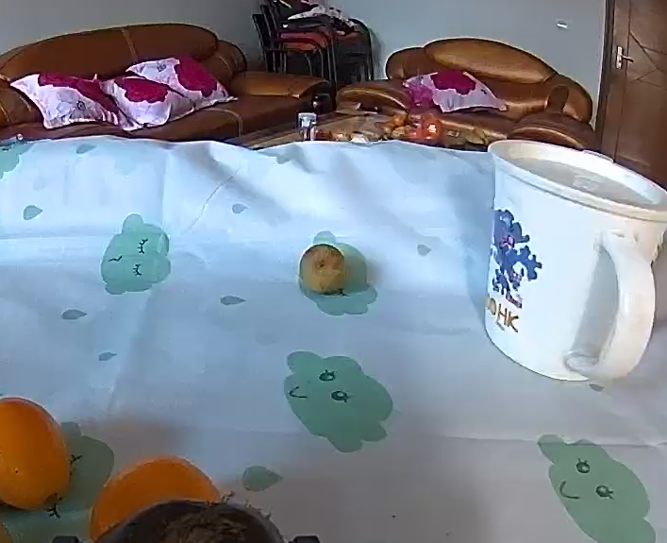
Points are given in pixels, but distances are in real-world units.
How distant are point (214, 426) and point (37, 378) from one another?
3.50 inches

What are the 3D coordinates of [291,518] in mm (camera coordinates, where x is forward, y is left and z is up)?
(177, 12, -80)

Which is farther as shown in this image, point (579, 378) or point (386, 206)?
point (386, 206)

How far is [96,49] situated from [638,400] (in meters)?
3.099

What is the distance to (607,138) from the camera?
375.8 cm

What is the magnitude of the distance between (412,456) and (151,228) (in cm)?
22.6

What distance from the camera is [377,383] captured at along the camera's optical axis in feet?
0.824

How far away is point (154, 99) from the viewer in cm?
258.6

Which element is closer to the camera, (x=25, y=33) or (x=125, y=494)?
(x=125, y=494)

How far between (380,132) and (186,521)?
2.084 m

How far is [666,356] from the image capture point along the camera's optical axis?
28.6cm

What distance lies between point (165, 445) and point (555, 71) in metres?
3.906

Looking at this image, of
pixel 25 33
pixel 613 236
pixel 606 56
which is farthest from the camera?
pixel 606 56

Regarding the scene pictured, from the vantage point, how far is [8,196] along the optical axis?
0.356 m

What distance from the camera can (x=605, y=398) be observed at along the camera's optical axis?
0.860ft

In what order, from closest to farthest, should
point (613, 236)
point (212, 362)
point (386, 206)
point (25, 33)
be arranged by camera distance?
point (613, 236) → point (212, 362) → point (386, 206) → point (25, 33)

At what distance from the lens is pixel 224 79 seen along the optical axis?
3412 mm

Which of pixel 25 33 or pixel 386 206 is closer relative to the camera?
pixel 386 206

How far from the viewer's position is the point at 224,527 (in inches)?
4.17

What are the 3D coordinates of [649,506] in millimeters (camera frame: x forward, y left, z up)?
(197, -135, -82)

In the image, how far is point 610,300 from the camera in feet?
0.798

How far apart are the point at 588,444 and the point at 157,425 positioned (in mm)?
184

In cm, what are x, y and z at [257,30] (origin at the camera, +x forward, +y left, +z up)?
(421.0, 47.8, 188.0)
